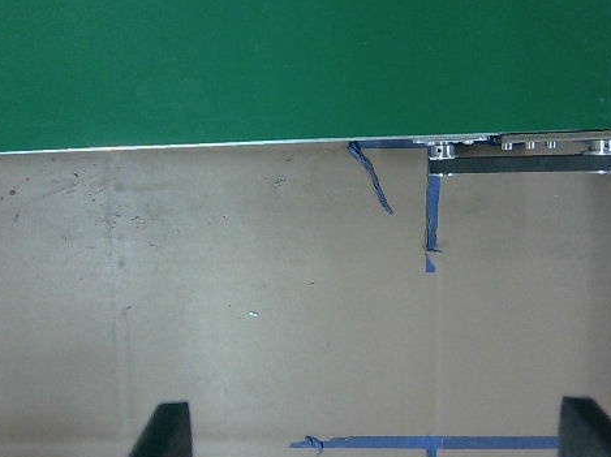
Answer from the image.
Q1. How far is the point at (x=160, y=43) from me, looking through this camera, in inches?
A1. 15.4

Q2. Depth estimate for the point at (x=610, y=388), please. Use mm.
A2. 473

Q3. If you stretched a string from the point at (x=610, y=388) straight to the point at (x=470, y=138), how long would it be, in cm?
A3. 24.3

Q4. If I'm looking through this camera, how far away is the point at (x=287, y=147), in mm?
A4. 467

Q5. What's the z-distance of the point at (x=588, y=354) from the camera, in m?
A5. 0.471

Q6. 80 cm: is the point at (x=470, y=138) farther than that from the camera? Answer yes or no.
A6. no

